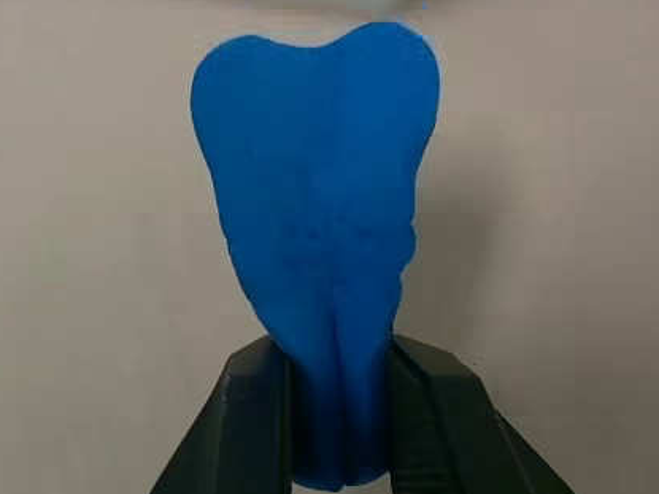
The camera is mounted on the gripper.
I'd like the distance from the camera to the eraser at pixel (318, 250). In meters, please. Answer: 0.090
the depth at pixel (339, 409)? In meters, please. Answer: 0.086
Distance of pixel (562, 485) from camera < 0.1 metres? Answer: yep
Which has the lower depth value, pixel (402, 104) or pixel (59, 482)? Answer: pixel (402, 104)
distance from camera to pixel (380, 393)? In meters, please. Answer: 0.087
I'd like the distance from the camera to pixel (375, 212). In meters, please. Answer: 0.092
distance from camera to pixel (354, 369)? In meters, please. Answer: 0.087
